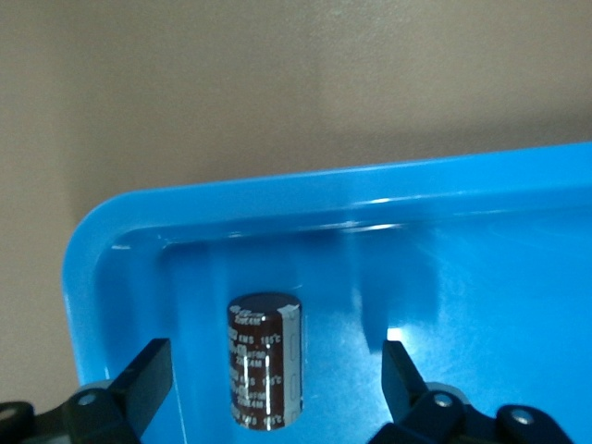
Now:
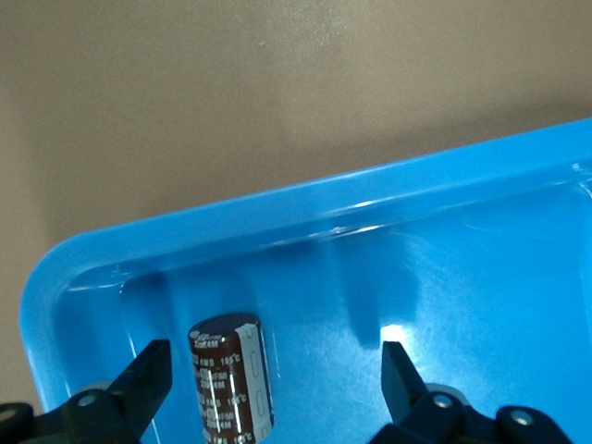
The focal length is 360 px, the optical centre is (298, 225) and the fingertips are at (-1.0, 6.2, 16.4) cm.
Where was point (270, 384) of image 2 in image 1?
[303, 369]
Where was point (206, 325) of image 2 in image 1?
[247, 300]
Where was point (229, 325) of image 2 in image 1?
[271, 304]
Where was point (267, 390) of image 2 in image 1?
[300, 375]
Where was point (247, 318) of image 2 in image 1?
[289, 299]
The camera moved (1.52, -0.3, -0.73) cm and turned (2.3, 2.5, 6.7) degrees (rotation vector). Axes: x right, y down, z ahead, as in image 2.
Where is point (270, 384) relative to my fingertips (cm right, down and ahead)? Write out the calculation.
Match in image 1: (303, 369)
Lens distortion: small
Without the rotation = (303, 369) rotated by (-2.3, -2.5, -6.7) degrees = (305, 385)
Shift in x = 305 - 270 = 35 px
Pixels from centre = 305 - 298 = 7 px
Depth = (focal length * move right - pixels from centre * move ahead) / shift = (360 * 1.52 - 7 * (-0.73)) / 35 = (547.2 - (-5.11)) / 35 = 552.31 / 35 = 15.8 cm
Right of the camera = (x - centre x) * depth / focal length = (270 - 298) * 15.8 / 360 = -1.2 cm
Down from the camera = (y - centre y) * depth / focal length = (384 - 225) * 15.8 / 360 = 7.0 cm
Offset = (right, down, depth) - fingertips = (-1.2, 7.0, 15.8) - (-1.0, 6.2, 16.4) = (-0.2, 0.8, -0.6) cm
Between the fingers? yes
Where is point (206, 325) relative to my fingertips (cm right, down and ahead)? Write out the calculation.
Match in image 1: (247, 300)
Lens distortion: small
Without the rotation = (247, 300) rotated by (-2.3, -2.5, -6.7) degrees = (240, 322)
Shift in x = 240 - 206 = 34 px
Pixels from centre = 240 - 298 = -58 px
Depth = (focal length * move right - pixels from centre * move ahead) / shift = (360 * 1.52 - (-58) * (-0.73)) / 34 = (547.2 - 42.34) / 34 = 504.86 / 34 = 14.8 cm
Right of the camera = (x - centre x) * depth / focal length = (206 - 298) * 14.8 / 360 = -3.8 cm
Down from the camera = (y - centre y) * depth / focal length = (325 - 225) * 14.8 / 360 = 4.1 cm
Offset = (right, down, depth) - fingertips = (-3.8, 4.1, 14.8) - (-1.0, 6.2, 16.4) = (-2.8, -2.1, -1.6) cm
Between the fingers? no
